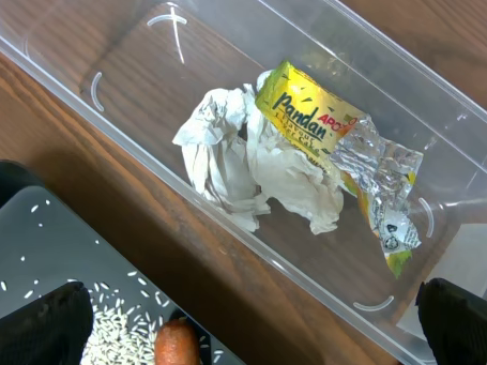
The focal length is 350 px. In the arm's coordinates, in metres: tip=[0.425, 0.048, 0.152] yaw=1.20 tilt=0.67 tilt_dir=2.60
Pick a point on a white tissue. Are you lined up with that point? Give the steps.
White tissue: at (209, 139)
Going straight down, the gripper lands at: (221, 267)
Error right in the image ≈ -0.013 m
Error up in the image ≈ 0.080 m
Image right, in the arm's axes = (cos(yaw), sin(yaw)) = (cos(1.20), sin(1.20)) = (0.362, 0.932)
Image up, in the arm's axes = (-sin(yaw), cos(yaw)) = (-0.932, 0.362)
Move = error right × image right + error up × image up = -0.013 × (0.362, 0.932) + 0.080 × (-0.932, 0.362) = (-0.079, 0.017) m
New position = tip + move = (0.425, 0.048) + (-0.079, 0.017) = (0.346, 0.065) m
Distance to move = √((-0.079)² + 0.017²) = 0.081 m
Lined up (within 0.02 m)? 0.081 ≥ 0.02, so no
